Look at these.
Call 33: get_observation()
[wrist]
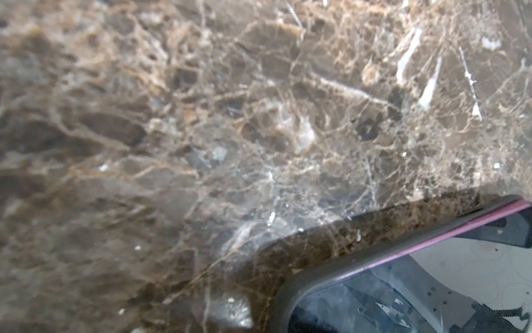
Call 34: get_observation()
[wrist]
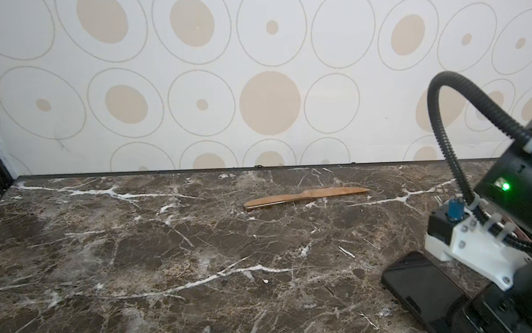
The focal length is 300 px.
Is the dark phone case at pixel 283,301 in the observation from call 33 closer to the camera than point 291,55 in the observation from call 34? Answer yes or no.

yes

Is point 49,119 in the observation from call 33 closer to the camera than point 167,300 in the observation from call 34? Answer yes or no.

yes

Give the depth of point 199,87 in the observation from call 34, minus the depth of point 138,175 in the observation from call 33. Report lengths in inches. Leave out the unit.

16.6

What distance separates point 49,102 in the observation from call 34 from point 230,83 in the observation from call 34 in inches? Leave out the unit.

10.4

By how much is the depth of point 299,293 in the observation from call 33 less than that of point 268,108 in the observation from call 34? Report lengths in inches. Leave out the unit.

17.7

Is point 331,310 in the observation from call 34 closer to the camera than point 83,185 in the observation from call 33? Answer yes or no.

no

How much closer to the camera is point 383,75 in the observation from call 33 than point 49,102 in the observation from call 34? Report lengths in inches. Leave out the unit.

15.2

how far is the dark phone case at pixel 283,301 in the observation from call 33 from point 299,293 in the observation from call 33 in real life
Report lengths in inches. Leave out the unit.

0.2

